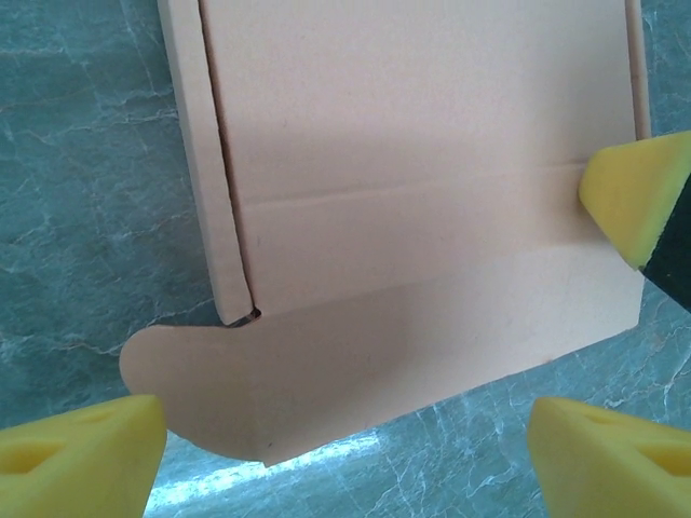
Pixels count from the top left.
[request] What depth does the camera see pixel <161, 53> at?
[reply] 12.2 centimeters
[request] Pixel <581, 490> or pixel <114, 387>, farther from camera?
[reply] pixel <114, 387>
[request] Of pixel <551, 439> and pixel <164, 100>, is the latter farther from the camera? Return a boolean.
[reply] true
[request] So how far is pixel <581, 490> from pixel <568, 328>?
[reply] 6.8 centimeters
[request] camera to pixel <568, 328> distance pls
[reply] 13.3 centimeters
